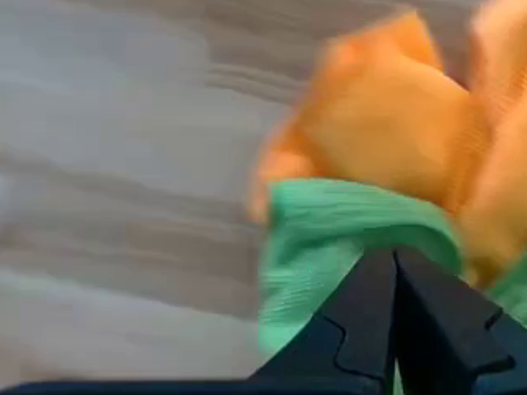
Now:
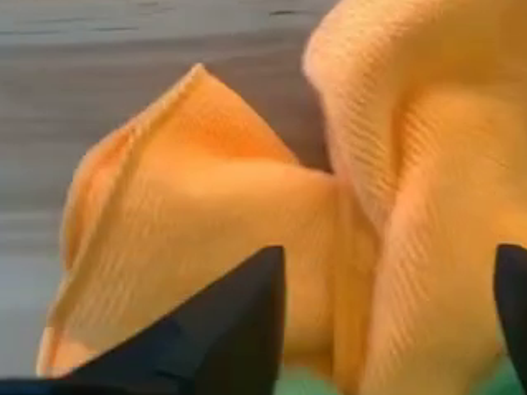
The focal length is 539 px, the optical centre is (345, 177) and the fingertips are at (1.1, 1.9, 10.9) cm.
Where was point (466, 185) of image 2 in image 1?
out of view
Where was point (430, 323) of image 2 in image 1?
[510, 199]
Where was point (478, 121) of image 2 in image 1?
out of view
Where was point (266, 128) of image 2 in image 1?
[436, 58]
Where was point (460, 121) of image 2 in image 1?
out of view
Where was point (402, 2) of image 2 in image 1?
out of view
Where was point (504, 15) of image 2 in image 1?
out of view
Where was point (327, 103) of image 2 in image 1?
[479, 50]
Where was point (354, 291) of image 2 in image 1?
[468, 165]
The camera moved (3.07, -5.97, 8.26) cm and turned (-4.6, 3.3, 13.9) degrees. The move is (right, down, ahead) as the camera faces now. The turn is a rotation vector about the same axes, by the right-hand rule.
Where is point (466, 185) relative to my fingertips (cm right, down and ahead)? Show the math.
Match in image 1: out of view, so can't triangulate
Depth ≈ 13.5 cm
Right of the camera = (x − centre x) × depth / focal length = (466 − 345) × 13.5 / 539 = 3.0 cm
Down from the camera = (y − centre y) × depth / focal length = (185 − 177) × 13.5 / 539 = 0.2 cm
Offset = (right, down, depth) − fingertips = (3.0, 0.2, 13.5) − (1.1, 1.9, 10.9) = (1.9, -1.7, 2.6) cm
Between the fingers? no
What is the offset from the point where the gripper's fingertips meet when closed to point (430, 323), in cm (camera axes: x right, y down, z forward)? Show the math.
Match in image 1: (510, 199)
Lens distortion: small
With the camera's turn undone = (510, 199) rotated by (4.6, -3.3, -13.9) degrees = (473, 120)
Disparity in y = 120 − 323 = -203 px
Pixels from centre = 120 − 177 = -57 px
Depth = (focal length × move down − pixels from centre × move ahead) / disparity = (539 × (-5.97) − (-57) × 8.26) / (-203) = (-3217.83 − (-470.82)) / (-203) = -2747.01 / (-203) = 13.5 cm
Right of the camera = (x − centre x) × depth / focal length = (430 − 345) × 13.5 / 539 = 2.1 cm
Down from the camera = (y − centre y) × depth / focal length = (323 − 177) × 13.5 / 539 = 3.7 cm
Offset = (right, down, depth) − fingertips = (2.1, 3.7, 13.5) − (1.1, 1.9, 10.9) = (1.0, 1.8, 2.6) cm
Between the fingers? no
